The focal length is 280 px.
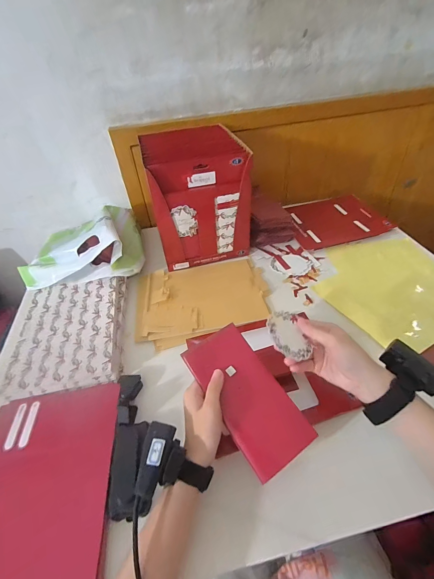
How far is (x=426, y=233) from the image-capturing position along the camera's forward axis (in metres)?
1.13

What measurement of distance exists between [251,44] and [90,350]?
28.56 inches

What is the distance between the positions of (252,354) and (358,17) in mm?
811

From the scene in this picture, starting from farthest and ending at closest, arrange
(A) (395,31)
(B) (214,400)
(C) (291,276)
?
(A) (395,31) → (C) (291,276) → (B) (214,400)

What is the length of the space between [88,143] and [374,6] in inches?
29.07

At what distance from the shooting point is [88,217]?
2.683 ft

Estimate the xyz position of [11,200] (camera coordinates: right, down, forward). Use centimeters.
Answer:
(-56.1, -24.3, 76.5)

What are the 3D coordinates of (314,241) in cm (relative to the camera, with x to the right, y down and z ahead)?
(24.4, -12.0, 70.2)

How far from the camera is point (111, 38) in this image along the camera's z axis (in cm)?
57.9

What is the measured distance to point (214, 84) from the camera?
66.9 cm

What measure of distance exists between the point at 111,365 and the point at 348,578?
44.5cm

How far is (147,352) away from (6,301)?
61.8cm

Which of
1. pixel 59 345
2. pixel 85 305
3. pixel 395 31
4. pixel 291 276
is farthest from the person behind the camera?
pixel 395 31

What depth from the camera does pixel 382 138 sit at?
83.1 cm

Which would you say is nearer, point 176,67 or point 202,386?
point 202,386

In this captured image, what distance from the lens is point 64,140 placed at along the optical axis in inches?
26.98

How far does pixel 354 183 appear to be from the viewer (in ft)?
2.98

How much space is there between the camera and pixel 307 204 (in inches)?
32.14

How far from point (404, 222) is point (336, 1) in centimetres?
75.8

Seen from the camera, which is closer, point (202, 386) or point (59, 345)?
point (202, 386)

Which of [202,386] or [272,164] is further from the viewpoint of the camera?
[272,164]

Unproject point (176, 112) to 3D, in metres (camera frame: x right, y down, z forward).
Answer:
(-0.099, -0.433, 0.687)

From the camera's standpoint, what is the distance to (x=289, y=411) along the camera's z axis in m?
0.35
